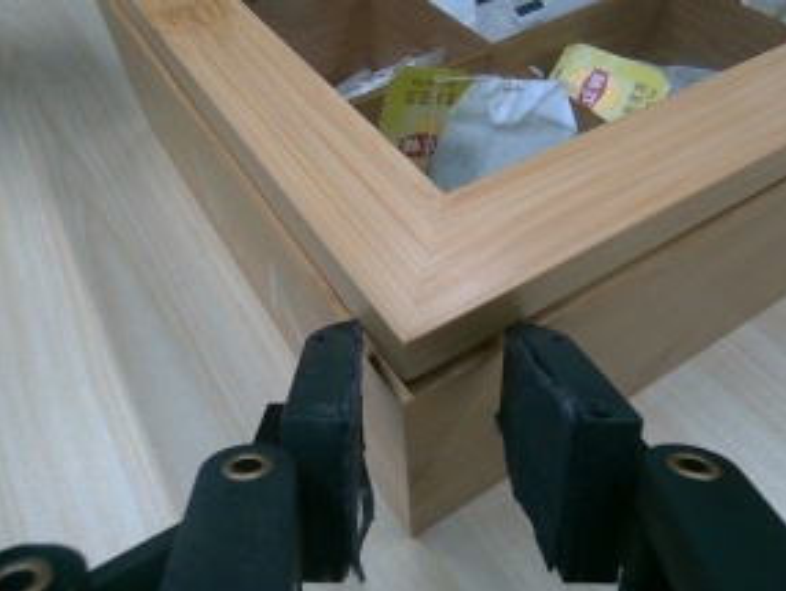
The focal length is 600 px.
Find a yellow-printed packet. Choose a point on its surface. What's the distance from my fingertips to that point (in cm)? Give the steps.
Where the fingertips would meet: pixel (427, 364), depth ≈ 11.2 cm
Yellow-printed packet: pixel (424, 89), depth ≈ 15.1 cm
Forward = object depth - fingertip depth = 15.1 - 11.2 = 3.9 cm
Right of the fingertips ≈ 0.2 cm
Down from the fingertips ≈ -6.7 cm
Straight-line distance = √(forward² + right² + down²) = √(3.9² + 0.2² + (-6.7)²) = 7.8 cm
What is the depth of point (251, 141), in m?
0.10
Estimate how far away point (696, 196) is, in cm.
10.6
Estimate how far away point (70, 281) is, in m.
0.23
